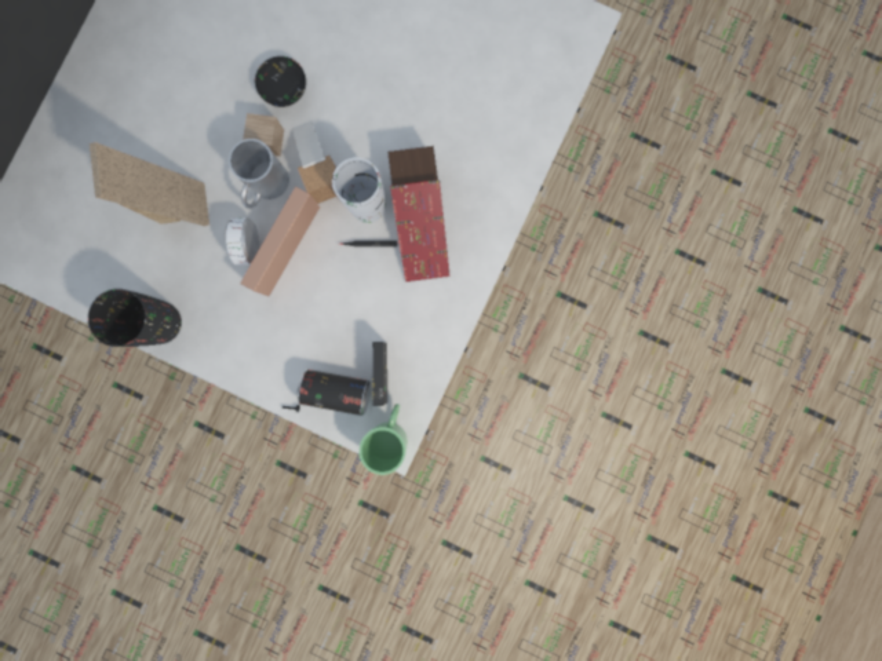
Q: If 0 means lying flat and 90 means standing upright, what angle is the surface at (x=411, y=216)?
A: 32 deg.
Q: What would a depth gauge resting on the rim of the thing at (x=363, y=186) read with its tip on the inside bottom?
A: 13.7cm.
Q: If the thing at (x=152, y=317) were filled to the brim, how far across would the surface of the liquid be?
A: 9.4cm.
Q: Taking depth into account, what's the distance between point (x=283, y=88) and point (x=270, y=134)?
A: 12.1cm.
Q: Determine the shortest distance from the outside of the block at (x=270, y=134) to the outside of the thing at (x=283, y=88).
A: 3.2cm.
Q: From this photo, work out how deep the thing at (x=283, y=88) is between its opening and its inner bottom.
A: 2.3cm.
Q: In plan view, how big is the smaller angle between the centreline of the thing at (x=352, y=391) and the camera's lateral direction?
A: 10 deg.
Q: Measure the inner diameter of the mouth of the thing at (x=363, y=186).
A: 7.4cm.
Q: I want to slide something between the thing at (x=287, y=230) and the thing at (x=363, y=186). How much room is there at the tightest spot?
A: 5.4cm.
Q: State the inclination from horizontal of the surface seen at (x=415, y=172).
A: 0 deg.
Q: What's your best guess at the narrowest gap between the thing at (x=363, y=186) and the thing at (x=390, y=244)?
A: 3.5cm.
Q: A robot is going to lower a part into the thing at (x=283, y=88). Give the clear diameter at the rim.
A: 9.5cm.
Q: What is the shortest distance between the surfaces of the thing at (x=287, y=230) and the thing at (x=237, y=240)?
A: 1.5cm.
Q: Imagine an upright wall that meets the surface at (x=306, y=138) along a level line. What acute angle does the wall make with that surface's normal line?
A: 35 deg.
